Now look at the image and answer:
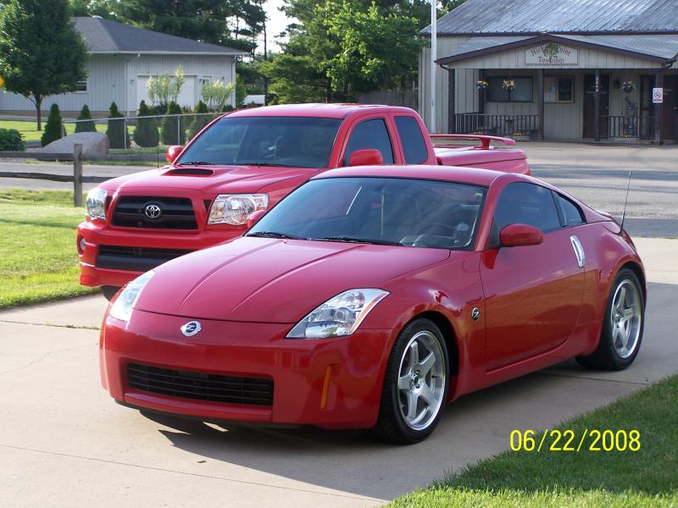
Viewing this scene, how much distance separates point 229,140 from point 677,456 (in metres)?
6.15

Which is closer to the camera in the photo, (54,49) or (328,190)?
(328,190)

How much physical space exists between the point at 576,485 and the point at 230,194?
4.90 meters

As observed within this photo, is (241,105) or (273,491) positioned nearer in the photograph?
(273,491)

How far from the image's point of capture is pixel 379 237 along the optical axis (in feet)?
21.9

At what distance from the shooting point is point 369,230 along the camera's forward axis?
6.75 metres

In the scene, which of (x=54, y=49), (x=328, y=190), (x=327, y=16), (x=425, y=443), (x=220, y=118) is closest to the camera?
(x=425, y=443)

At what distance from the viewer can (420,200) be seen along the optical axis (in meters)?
6.88

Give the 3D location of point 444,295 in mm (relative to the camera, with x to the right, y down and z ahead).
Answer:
(581, 231, 6062)

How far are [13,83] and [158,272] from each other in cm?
4620

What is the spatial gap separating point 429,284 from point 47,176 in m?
15.3

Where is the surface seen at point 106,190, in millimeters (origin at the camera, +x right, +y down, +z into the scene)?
(-2027, -550, 9602)

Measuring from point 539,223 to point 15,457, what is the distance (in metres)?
3.65

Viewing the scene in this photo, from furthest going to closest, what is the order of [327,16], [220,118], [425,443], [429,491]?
[327,16] → [220,118] → [425,443] → [429,491]

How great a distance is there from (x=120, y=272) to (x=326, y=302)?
3976mm

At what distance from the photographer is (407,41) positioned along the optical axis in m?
54.0

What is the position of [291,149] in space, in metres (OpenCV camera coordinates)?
(-0.45, -0.97, 10.26)

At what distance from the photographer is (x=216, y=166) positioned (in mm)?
10164

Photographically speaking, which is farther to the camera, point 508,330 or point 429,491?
point 508,330

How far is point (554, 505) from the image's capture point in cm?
475

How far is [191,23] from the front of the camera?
7400 centimetres

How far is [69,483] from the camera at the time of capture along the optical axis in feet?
17.3

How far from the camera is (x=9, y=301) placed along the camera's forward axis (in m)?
10.0
